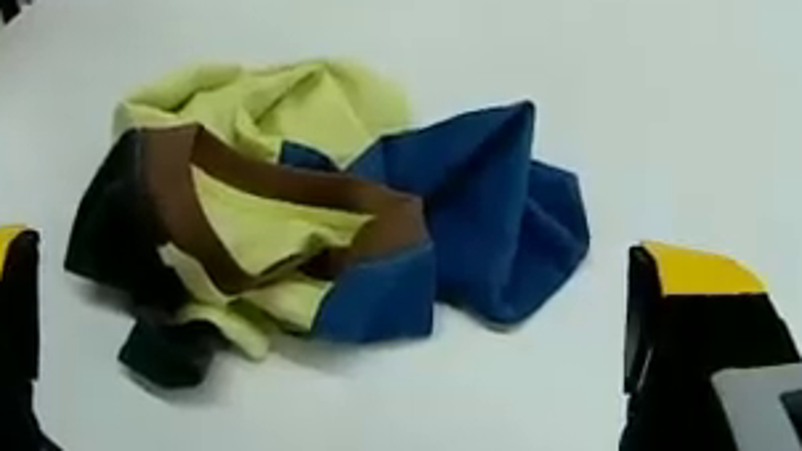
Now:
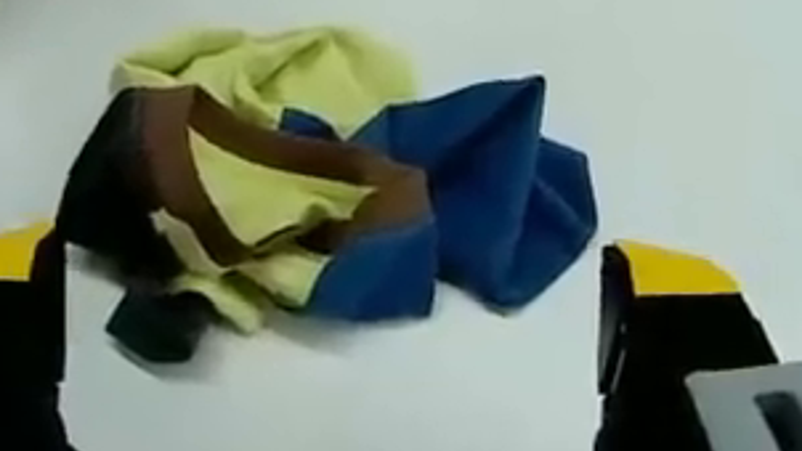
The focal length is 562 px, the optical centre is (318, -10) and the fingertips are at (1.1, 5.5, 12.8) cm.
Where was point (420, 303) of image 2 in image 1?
[421, 324]
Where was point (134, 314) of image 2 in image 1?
[144, 343]
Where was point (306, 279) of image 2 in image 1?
[310, 305]
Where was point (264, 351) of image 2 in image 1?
[272, 375]
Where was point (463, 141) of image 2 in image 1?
[456, 168]
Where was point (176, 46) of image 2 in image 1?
[176, 84]
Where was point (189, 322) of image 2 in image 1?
[198, 349]
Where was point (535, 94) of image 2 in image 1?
[524, 119]
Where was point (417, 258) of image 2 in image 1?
[416, 281]
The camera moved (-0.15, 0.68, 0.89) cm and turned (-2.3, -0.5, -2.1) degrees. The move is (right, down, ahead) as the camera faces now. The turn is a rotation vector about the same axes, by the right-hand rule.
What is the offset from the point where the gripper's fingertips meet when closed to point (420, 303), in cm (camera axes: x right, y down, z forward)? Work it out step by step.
Match in image 1: (421, 324)
Lens distortion: too large to triangulate
Depth by eye ≈ 20.8 cm
Right of the camera ≈ 4.3 cm
Down from the camera ≈ 13.3 cm
Offset = (right, down, depth) - fingertips = (4.3, 13.3, 20.8) - (1.1, 5.5, 12.8) = (3.2, 7.8, 8.0) cm
Would the fingertips close on that exact spot? no
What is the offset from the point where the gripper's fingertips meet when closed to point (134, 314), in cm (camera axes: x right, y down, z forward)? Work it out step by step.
Match in image 1: (144, 343)
Lens distortion: too large to triangulate
Depth by eye ≈ 21.4 cm
Right of the camera ≈ -8.4 cm
Down from the camera ≈ 14.7 cm
Offset = (right, down, depth) - fingertips = (-8.4, 14.7, 21.4) - (1.1, 5.5, 12.8) = (-9.5, 9.2, 8.6) cm
Would the fingertips close on that exact spot? no
